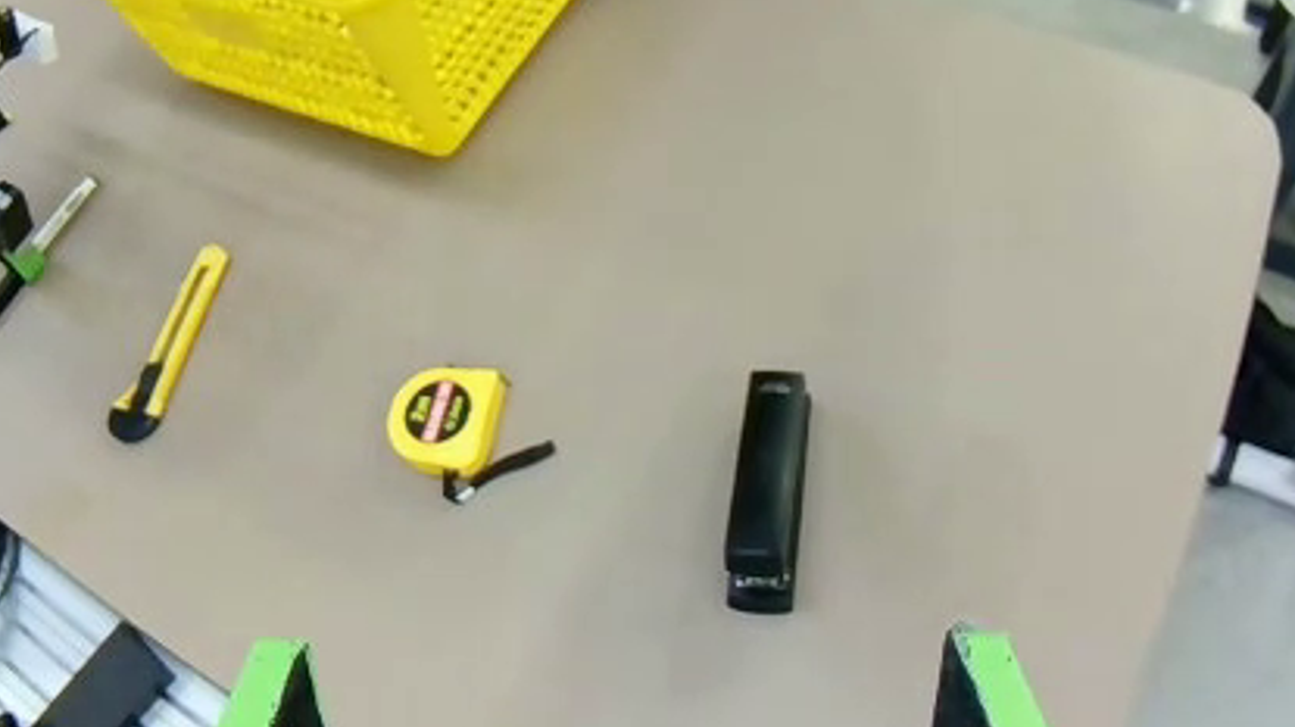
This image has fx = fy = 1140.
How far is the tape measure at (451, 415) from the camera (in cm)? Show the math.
Physical span ≈ 7.2 cm
Edge pixels: (420, 371), (494, 475)
Span in pixels = √((494 − 420)² + (475 − 371)²) = 128 px
Depth = focal length × physical span / span in pixels = 1140 × 7.2 / 128 = 64.1 cm
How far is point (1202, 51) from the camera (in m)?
1.836
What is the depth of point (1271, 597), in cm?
132.9
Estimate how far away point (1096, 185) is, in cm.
63.3
